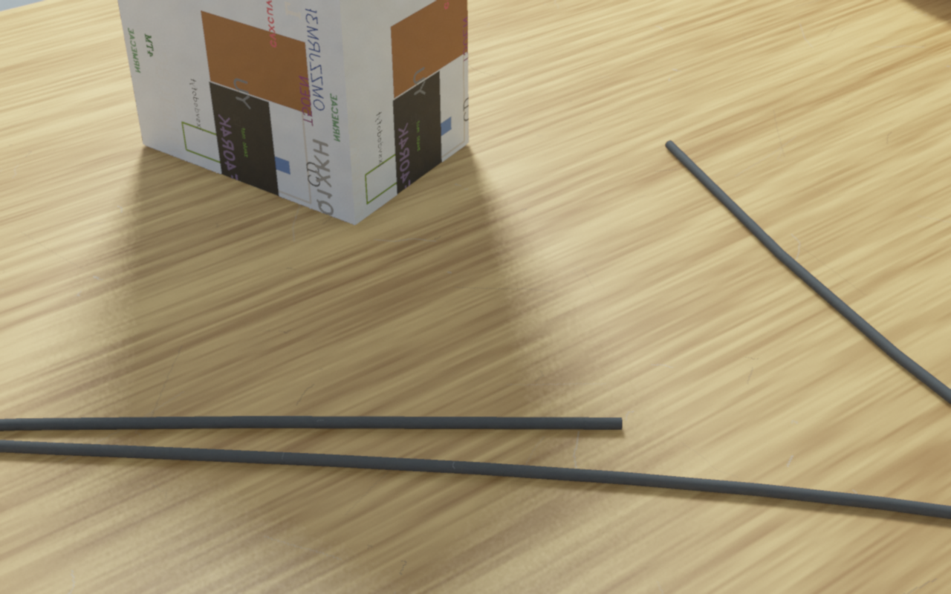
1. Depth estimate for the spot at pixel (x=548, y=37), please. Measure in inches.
19.6
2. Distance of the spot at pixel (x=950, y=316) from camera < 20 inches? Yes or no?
yes
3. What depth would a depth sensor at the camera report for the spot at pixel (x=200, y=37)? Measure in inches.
15.2
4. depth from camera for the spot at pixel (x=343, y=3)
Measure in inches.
13.7
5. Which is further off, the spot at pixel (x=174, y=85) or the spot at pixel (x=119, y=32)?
spot at pixel (x=119, y=32)
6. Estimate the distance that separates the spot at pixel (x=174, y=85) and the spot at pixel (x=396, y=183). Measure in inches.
3.0
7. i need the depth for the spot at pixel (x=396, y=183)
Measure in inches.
15.8
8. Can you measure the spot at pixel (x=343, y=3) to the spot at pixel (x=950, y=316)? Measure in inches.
7.3
